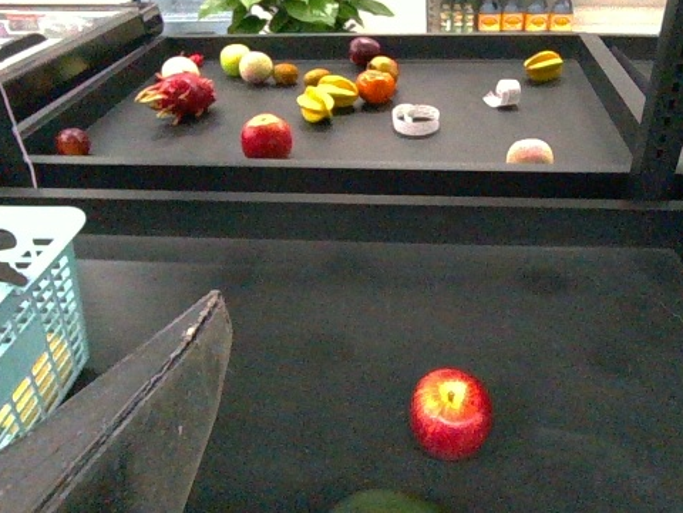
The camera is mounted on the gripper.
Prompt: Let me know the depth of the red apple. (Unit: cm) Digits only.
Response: 52.6

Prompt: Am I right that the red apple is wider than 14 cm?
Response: no

